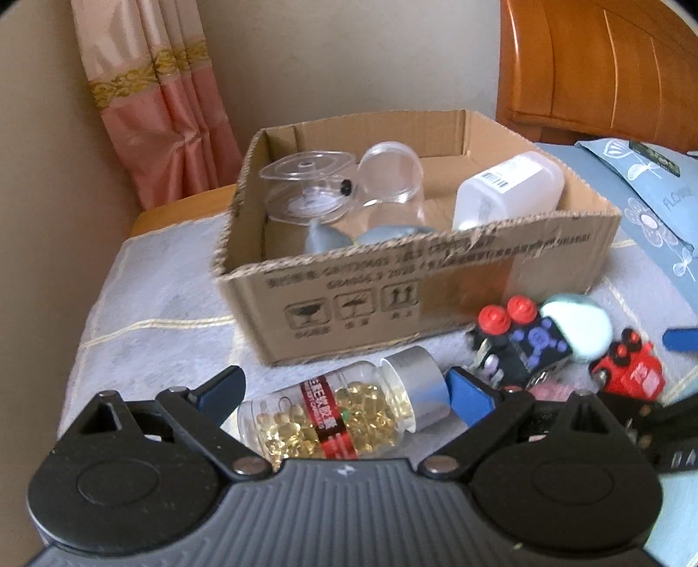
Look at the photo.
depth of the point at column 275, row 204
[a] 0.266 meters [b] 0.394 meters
[a] 0.266 meters
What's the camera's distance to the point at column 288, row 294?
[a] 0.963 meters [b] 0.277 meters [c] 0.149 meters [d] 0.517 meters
[c] 0.149 meters
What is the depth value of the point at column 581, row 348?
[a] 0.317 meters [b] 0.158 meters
[b] 0.158 meters
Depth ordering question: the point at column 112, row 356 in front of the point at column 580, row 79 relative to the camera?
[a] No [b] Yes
[b] Yes
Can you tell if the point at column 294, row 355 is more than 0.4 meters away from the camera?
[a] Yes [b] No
[b] No
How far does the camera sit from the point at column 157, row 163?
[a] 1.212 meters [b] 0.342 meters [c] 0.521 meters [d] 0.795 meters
[c] 0.521 meters
